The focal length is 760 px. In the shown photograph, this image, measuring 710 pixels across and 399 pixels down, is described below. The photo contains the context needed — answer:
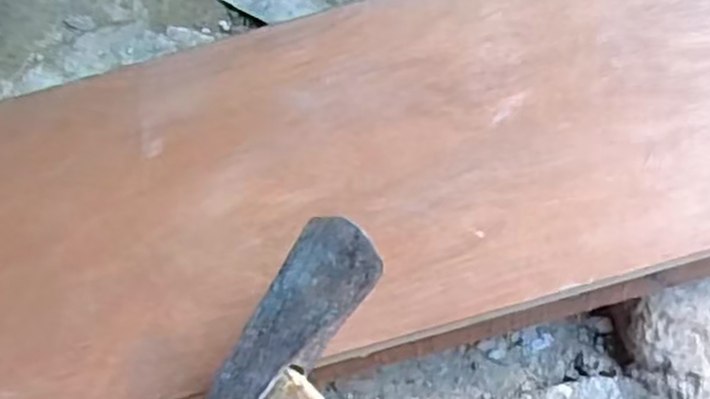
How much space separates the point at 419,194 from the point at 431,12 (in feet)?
0.48

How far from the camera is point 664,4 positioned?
490 mm

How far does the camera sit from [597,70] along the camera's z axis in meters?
0.47

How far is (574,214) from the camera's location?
16.90 inches

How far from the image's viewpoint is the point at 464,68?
493 millimetres

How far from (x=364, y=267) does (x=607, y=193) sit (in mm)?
162

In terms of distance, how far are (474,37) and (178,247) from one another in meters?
0.23

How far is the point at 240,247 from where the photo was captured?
45.1cm

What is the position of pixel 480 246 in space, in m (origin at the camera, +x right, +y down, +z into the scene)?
(0.070, 0.026, 0.426)

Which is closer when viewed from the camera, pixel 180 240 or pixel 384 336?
pixel 384 336

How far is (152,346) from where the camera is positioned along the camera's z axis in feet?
1.40

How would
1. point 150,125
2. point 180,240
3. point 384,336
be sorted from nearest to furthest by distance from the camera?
point 384,336, point 180,240, point 150,125

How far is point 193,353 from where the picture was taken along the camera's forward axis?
42.2 centimetres

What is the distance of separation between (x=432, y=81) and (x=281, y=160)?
0.365 feet

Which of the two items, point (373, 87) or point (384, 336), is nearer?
point (384, 336)

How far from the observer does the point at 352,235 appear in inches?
14.57

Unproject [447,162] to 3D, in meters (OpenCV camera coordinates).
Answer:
(0.056, -0.023, 0.459)

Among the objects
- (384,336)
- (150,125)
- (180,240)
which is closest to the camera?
(384,336)

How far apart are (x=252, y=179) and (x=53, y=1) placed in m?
0.29

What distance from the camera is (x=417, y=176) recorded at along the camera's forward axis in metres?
0.46

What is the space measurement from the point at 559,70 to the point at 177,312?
276 millimetres

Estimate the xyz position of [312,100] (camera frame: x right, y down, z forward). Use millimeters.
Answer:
(-28, -66, 499)
